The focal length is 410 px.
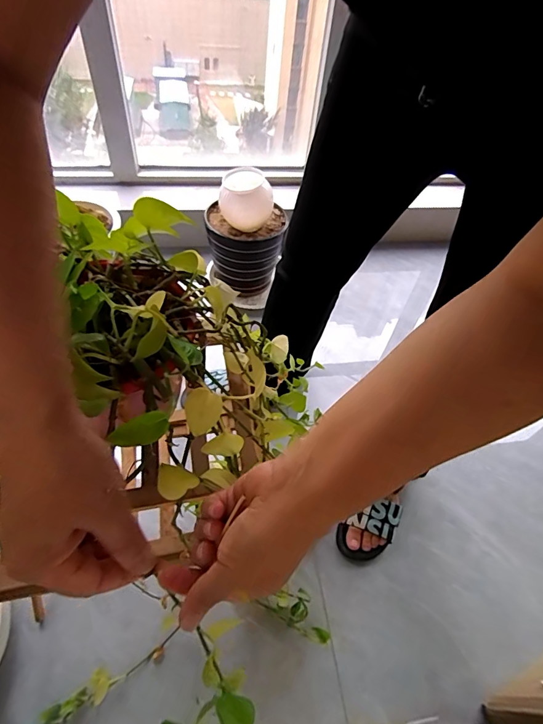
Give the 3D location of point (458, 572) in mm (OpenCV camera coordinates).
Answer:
(377, 425, 833)

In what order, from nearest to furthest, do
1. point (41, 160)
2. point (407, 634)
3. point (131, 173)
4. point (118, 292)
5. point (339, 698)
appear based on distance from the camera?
1. point (41, 160)
2. point (118, 292)
3. point (339, 698)
4. point (407, 634)
5. point (131, 173)

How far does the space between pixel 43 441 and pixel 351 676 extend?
0.75 m

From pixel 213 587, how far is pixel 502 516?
0.88 m

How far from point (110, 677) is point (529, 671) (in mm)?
722

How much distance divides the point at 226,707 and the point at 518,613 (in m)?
0.68

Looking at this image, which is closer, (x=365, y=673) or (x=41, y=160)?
(x=41, y=160)

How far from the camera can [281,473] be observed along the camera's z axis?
0.28 m

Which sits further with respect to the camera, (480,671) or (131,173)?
(131,173)

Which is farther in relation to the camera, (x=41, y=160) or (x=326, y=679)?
(x=326, y=679)

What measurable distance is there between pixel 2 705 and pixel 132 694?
0.733ft

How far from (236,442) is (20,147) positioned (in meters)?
0.26

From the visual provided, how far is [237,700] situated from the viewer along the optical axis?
1.250ft

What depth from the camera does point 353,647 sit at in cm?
72.9

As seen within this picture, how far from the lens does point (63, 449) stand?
20.7 cm

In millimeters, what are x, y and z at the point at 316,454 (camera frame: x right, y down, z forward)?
(30, 61, 273)

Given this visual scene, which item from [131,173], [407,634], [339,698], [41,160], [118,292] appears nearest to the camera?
[41,160]

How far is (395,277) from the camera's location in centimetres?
141.8

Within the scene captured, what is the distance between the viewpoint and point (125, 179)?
1.31m

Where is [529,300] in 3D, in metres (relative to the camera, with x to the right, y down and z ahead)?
(0.145, -0.035, 0.232)

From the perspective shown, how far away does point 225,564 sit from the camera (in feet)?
0.88

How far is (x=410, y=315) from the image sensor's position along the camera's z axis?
1.38 meters

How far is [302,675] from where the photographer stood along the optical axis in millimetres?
691
